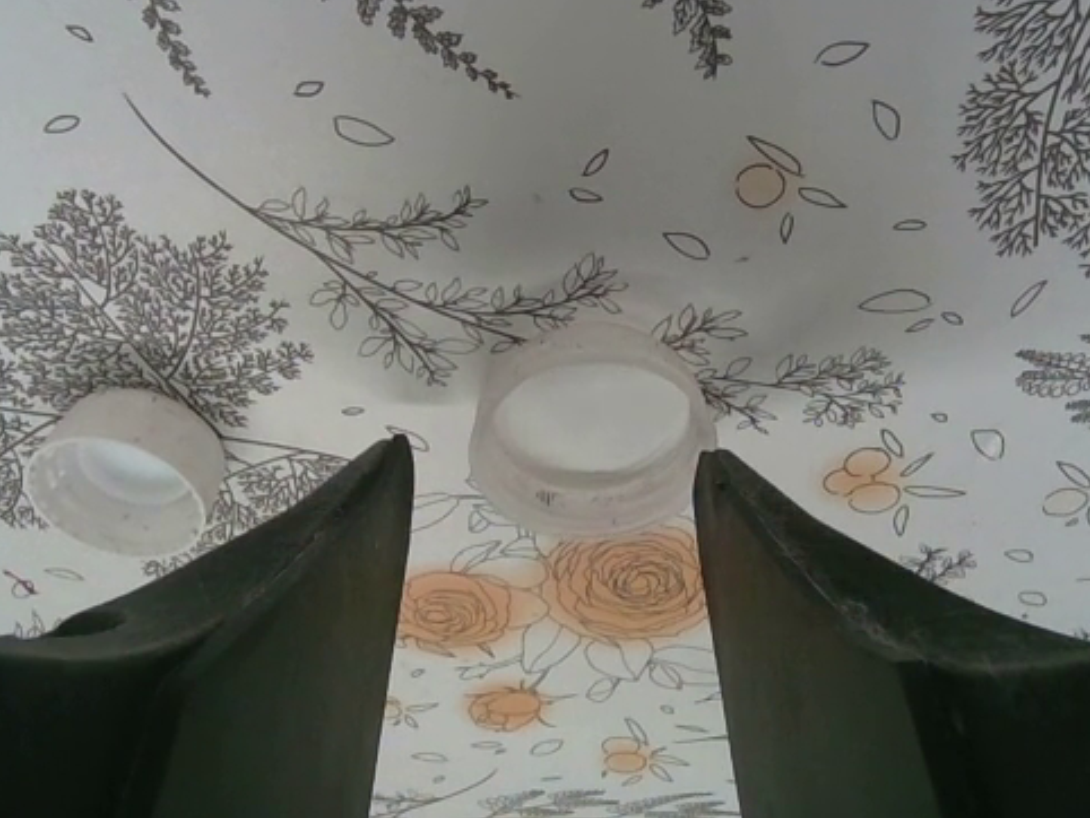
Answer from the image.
breadth of the white bottle cap @ (130, 471) (centimeters): 3
